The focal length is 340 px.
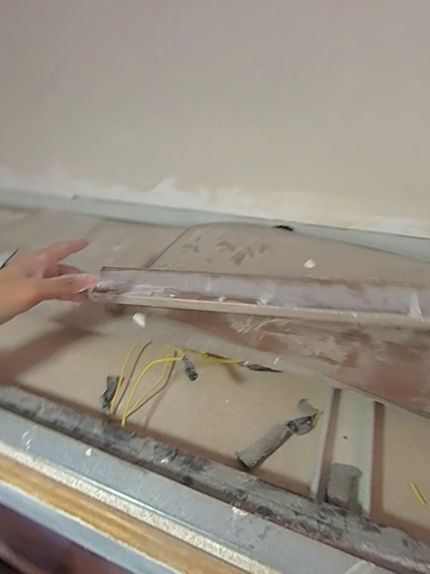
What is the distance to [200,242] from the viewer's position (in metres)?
0.61

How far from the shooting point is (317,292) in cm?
40.2

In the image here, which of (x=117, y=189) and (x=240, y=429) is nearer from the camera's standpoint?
(x=240, y=429)

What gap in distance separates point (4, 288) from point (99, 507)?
0.22 m

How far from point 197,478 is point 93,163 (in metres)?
0.58

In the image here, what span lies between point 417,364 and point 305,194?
0.35 metres

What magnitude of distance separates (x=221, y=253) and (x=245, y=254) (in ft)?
0.14

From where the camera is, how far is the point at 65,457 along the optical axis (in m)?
0.30

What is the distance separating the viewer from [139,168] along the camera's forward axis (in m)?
0.63

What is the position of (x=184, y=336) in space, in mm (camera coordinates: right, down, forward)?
(-39, 63, 433)

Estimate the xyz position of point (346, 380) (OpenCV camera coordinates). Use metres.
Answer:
(0.144, 0.102, 0.372)

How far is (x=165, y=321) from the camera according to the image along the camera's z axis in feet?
1.49

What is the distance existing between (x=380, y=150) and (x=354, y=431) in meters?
0.45

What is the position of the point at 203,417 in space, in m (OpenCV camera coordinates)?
(-0.014, 0.152, 0.395)

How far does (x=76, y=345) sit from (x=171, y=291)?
0.17 meters

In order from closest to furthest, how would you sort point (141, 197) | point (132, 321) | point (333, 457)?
point (333, 457)
point (132, 321)
point (141, 197)

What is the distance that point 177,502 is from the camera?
0.27 metres

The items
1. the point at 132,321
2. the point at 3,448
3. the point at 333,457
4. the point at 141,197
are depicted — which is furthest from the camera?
the point at 141,197

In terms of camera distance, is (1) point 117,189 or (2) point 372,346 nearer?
(2) point 372,346

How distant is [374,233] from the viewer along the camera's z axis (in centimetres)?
56.4

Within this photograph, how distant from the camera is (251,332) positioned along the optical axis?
1.384 ft

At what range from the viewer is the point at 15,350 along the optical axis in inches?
19.25
